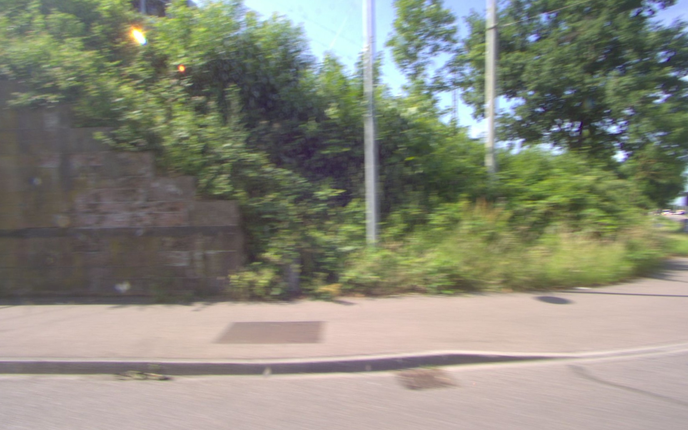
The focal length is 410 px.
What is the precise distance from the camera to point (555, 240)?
9471mm

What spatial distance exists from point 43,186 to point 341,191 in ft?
19.2

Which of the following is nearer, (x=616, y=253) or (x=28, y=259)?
(x=28, y=259)

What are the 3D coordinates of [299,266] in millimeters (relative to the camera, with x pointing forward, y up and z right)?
(7350, -900, -806)

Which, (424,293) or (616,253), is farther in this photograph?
(616,253)

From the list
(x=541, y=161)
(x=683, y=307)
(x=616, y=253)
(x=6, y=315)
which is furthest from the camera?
(x=541, y=161)

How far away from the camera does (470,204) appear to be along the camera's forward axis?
1017 centimetres

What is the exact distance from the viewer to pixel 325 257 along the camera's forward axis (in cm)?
747

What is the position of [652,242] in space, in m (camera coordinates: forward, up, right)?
(11.47, -0.72, 8.40)

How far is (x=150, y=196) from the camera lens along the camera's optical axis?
283 inches

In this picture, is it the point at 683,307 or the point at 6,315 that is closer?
the point at 6,315

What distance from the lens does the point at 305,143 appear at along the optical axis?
10156 mm

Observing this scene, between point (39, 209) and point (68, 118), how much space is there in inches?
66.1

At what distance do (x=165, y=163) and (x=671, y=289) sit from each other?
10.1 m

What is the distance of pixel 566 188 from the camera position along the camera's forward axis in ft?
36.4

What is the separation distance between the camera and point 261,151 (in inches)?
376

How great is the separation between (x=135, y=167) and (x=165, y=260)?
1.68 metres

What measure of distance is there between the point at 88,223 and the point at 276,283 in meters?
3.60

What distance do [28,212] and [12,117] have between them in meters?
1.69

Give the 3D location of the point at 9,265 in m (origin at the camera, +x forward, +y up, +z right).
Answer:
(7.17, -0.88, -6.08)

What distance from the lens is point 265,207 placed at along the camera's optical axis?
800 cm

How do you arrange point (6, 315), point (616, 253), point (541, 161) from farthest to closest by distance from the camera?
point (541, 161), point (616, 253), point (6, 315)

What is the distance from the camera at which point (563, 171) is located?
11.6 m
